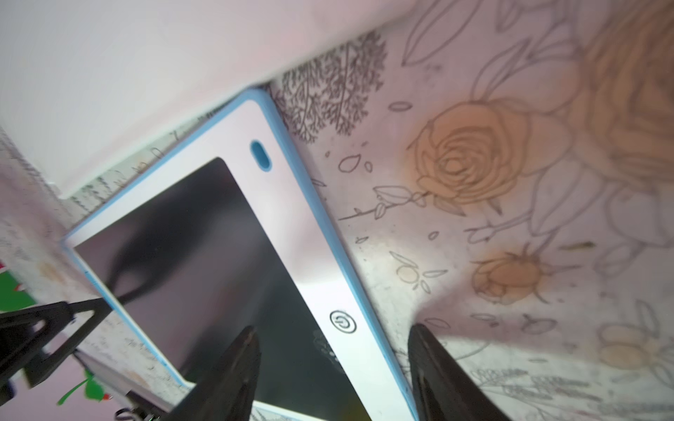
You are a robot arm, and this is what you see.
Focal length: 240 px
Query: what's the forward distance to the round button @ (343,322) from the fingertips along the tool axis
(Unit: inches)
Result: 0.4
